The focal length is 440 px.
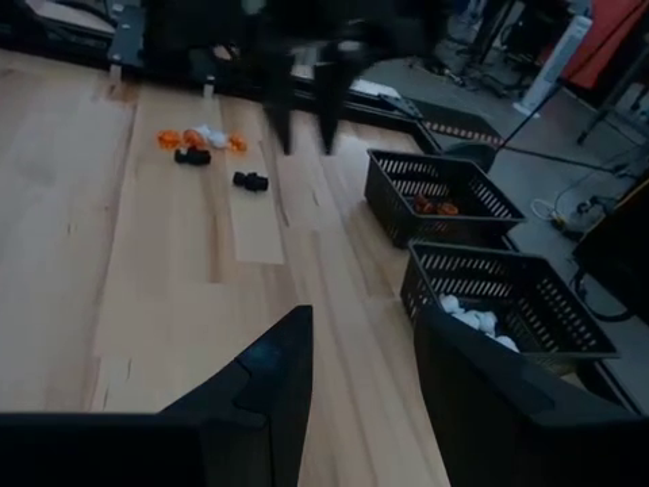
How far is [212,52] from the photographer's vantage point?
1.917 ft

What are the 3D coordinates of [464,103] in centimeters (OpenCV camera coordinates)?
(117.2, -117.2, 367.7)

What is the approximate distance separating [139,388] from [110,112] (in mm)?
320

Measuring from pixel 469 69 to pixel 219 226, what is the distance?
4528 millimetres

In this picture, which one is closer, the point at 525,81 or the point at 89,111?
the point at 89,111

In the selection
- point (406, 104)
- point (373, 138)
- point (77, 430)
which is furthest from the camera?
point (406, 104)

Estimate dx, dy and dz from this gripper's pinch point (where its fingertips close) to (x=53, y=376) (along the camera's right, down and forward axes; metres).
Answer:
(-0.161, 0.056, 0.132)

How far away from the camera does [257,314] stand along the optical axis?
322 mm

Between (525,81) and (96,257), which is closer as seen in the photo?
(96,257)

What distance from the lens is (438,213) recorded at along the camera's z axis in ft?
1.672

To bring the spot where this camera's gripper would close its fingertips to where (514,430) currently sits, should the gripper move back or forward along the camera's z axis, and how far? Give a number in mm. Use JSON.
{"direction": "back", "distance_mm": 49}

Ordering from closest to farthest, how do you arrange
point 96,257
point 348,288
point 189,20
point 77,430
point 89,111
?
point 77,430 → point 189,20 → point 96,257 → point 348,288 → point 89,111

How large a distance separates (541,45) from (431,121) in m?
1.779

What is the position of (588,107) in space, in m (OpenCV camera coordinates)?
(2.606, -1.339, 4.313)

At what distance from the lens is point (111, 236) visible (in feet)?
1.086

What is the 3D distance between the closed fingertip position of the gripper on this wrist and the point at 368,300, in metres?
0.267

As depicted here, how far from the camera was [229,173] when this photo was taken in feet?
1.454

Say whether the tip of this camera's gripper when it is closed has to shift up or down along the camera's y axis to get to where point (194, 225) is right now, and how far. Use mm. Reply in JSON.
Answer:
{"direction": "up", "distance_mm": 34}

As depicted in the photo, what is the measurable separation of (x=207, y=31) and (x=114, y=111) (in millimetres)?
240

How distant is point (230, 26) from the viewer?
273 millimetres

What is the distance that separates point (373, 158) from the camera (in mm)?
453

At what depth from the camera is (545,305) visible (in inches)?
16.31

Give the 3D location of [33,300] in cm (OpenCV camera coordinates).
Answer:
(-18.2, 3.6, 27.0)

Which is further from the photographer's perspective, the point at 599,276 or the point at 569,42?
the point at 569,42

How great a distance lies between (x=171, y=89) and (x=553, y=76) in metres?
4.246

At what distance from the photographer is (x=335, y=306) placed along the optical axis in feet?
1.164

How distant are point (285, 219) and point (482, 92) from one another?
13.923 feet
